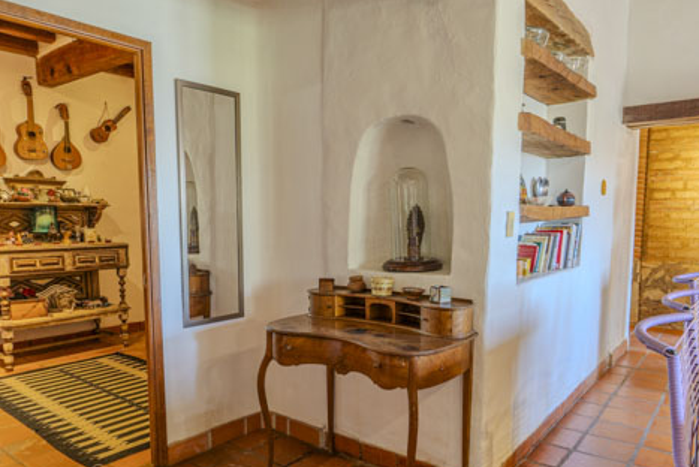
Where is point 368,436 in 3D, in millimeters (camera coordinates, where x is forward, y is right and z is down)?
(2598, 99, 1063)

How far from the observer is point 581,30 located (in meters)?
3.19

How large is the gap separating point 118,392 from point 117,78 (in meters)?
3.40

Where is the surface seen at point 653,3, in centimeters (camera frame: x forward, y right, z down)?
(448, 253, -190)

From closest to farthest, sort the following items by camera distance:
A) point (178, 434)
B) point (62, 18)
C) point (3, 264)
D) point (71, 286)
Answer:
point (62, 18)
point (178, 434)
point (3, 264)
point (71, 286)

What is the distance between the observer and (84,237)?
486 centimetres

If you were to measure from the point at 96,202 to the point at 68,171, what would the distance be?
1.63 ft

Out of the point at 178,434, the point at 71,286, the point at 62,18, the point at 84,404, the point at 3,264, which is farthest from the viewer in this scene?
the point at 71,286

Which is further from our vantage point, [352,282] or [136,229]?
[136,229]

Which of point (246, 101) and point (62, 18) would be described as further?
point (246, 101)

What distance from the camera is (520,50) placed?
2417 millimetres

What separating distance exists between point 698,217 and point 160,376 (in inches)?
238

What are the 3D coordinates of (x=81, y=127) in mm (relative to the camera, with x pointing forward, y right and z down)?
(5197, -2676, -1033)

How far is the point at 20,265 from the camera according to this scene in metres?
4.22

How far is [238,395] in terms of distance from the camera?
2.92 metres

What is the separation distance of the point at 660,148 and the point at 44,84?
21.5 feet

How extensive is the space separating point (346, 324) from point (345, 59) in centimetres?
134

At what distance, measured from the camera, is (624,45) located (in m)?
4.50

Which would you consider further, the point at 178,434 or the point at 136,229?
the point at 136,229

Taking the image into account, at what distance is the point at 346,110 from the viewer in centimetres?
267

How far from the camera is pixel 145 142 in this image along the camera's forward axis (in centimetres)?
250

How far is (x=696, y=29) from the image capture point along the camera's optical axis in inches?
170

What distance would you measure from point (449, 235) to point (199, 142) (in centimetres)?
141
